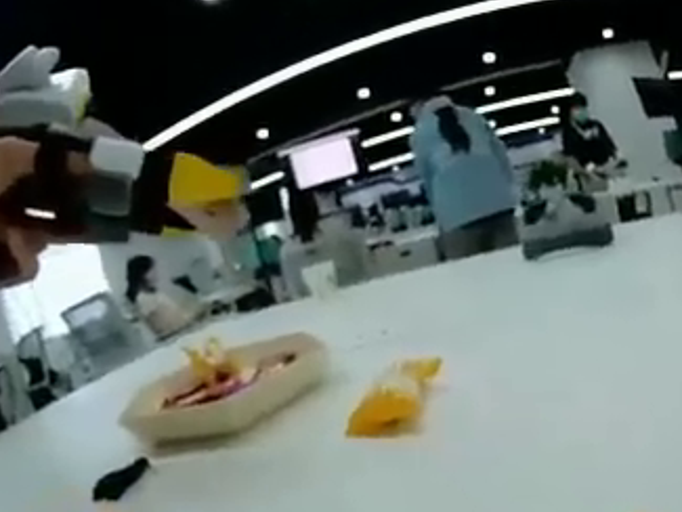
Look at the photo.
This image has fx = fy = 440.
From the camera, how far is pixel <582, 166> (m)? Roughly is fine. approximately 3.4 m
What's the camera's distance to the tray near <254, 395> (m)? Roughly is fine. approximately 0.3 m
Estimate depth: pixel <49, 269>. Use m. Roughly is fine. approximately 3.9 m
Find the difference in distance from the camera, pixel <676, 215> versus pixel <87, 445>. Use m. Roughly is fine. approximately 0.4 m
